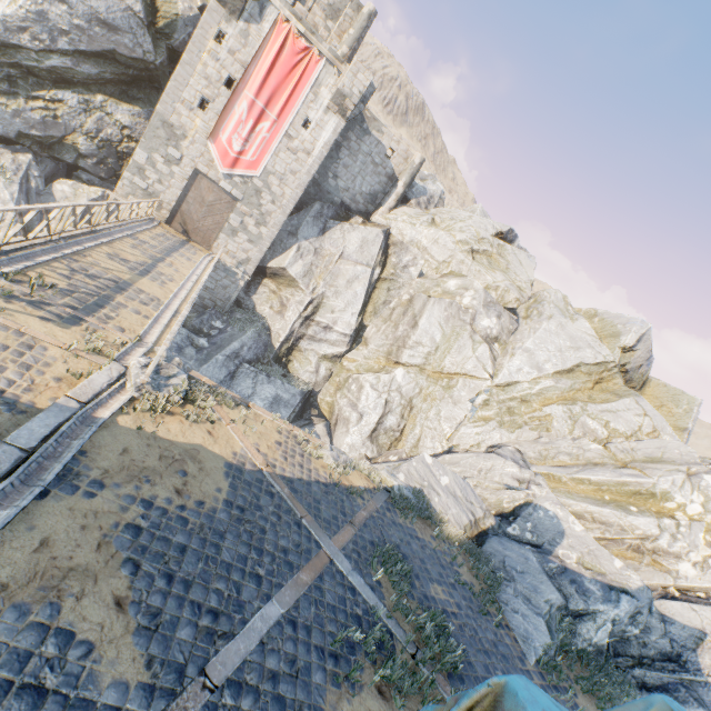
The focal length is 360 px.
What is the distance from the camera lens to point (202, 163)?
71.4 feet

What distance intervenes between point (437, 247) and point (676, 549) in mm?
21314

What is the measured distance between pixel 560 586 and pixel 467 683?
6191mm

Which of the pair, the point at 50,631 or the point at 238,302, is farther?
the point at 238,302

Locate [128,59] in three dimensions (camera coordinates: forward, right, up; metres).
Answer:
(19.98, -12.77, 16.64)

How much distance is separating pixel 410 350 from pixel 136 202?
54.5 feet

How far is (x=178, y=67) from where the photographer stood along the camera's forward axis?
64.5ft

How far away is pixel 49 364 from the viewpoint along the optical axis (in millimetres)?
6914

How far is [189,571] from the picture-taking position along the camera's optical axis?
5.14 meters

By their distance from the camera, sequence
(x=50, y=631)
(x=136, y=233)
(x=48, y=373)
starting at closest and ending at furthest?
(x=50, y=631) → (x=48, y=373) → (x=136, y=233)

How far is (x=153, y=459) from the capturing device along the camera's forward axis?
21.2ft

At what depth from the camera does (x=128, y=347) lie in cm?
858

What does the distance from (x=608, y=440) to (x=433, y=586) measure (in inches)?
610

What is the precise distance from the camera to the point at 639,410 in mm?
19328

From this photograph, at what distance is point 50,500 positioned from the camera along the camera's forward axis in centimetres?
480

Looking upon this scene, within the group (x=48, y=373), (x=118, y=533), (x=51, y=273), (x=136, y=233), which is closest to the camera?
(x=118, y=533)

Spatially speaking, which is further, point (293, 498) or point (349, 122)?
point (349, 122)

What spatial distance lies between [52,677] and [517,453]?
57.9ft

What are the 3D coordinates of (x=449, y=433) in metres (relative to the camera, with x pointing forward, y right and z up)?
(19.66, 5.19, -4.33)

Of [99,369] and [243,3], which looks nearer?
[99,369]

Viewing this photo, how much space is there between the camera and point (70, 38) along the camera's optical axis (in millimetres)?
18297

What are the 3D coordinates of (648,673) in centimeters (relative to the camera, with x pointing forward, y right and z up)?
(1044, 859, -934)

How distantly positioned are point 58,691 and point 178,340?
21443 mm
